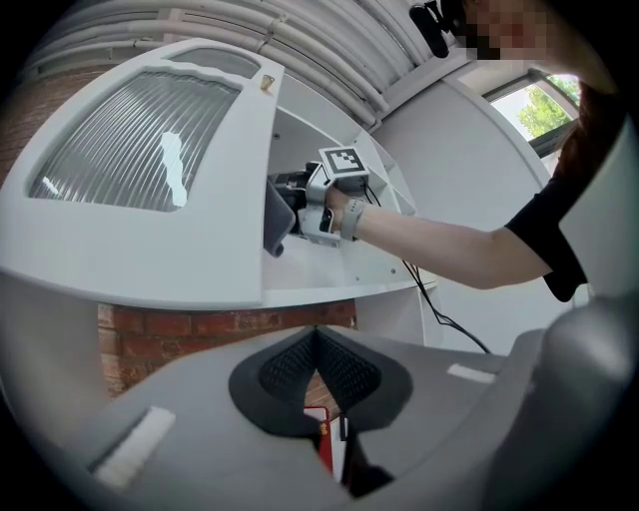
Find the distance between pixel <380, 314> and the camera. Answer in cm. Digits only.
42.8

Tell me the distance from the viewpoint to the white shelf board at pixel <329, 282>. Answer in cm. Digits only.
49.4

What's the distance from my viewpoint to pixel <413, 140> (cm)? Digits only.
92.6

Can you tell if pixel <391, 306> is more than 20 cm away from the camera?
Yes.

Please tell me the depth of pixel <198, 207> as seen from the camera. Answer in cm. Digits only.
8.5

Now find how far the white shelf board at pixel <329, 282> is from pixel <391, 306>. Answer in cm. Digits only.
20.7

